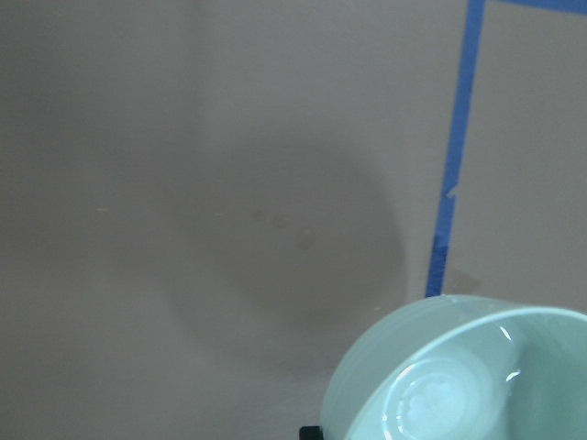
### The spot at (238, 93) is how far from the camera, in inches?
About 8.0 inches

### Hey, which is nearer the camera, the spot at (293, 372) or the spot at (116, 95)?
The spot at (116, 95)

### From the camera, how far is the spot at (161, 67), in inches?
About 7.6 inches

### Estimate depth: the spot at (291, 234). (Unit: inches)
About 8.8 inches

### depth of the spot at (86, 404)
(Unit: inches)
About 8.5 inches

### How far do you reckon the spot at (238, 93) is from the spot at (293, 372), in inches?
About 6.0 inches

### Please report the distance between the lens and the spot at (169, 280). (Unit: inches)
About 8.4 inches

